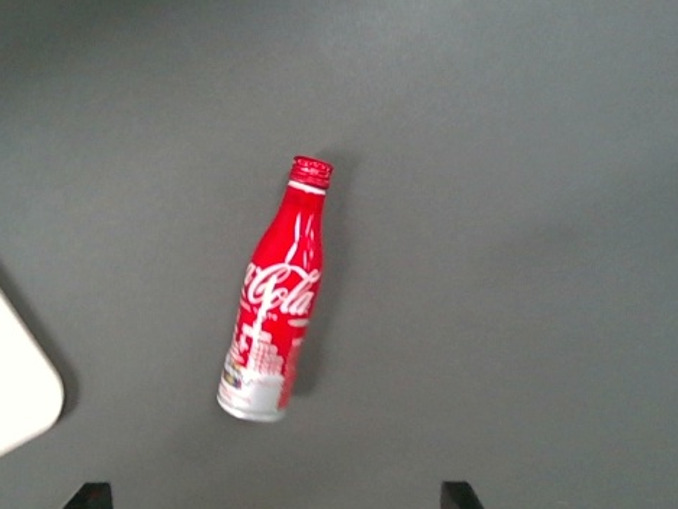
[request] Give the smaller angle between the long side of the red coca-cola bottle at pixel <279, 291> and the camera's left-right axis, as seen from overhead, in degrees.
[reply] 75
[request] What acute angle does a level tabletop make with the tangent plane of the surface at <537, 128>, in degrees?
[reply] 0
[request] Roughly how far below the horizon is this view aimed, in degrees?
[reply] 82
